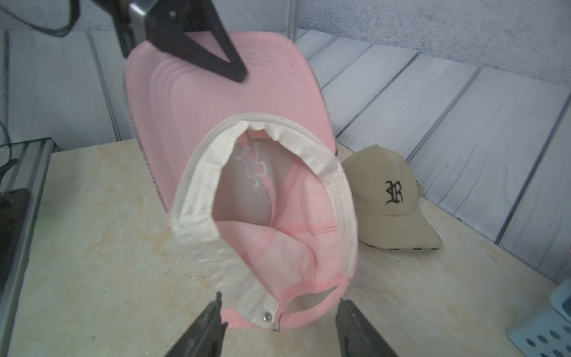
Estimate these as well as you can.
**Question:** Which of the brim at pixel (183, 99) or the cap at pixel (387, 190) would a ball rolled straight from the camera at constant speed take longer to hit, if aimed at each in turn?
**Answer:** the cap

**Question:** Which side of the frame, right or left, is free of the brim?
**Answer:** right

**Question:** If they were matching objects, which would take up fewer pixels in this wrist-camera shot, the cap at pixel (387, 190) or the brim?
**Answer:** the cap

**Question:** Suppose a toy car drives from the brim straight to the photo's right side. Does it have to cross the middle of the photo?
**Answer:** yes

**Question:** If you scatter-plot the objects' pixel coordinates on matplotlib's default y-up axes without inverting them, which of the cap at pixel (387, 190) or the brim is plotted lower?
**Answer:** the brim

